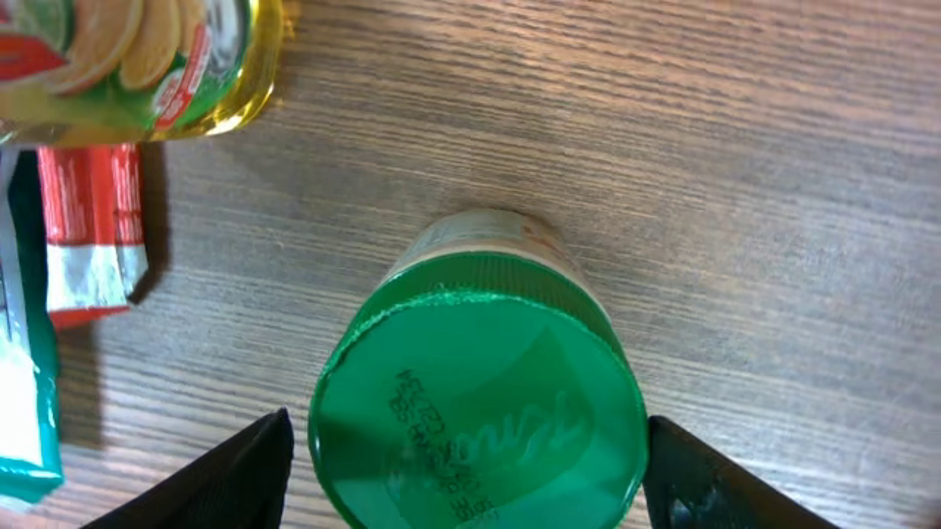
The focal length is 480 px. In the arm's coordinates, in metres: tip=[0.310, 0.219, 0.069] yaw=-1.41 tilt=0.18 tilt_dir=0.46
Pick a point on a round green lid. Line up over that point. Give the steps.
Round green lid: at (485, 397)
Where the gripper would land: (464, 438)
Offset right in the image: about 0.005 m
Offset up in the image: about 0.015 m
Image right, in the arm's axes = (cos(yaw), sin(yaw)) = (cos(-1.41), sin(-1.41)) = (0.160, -0.987)
Image up, in the arm's axes = (-sin(yaw), cos(yaw)) = (0.987, 0.160)
Move = offset right * image right + offset up * image up = 0.005 * (0.160, -0.987) + 0.015 * (0.987, 0.160) = (0.016, -0.003) m
Target = tip + move = (0.310, 0.219) + (0.016, -0.003) = (0.326, 0.216) m
Distance to move = sqrt(0.016^2 + (-0.003)^2) = 0.016 m
Lined up already (within 0.02 m)? 0.016 < 0.02, so yes
